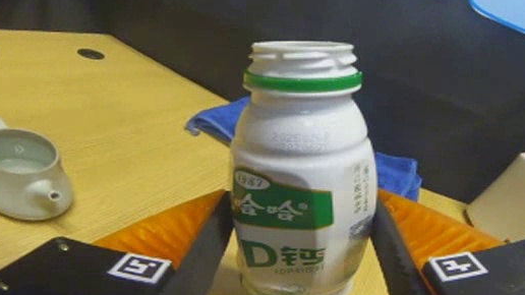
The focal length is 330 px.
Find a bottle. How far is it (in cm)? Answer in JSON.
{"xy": [301, 146], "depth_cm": 11.0}
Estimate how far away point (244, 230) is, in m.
0.126
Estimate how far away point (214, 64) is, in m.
0.618
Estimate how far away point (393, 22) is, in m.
0.489
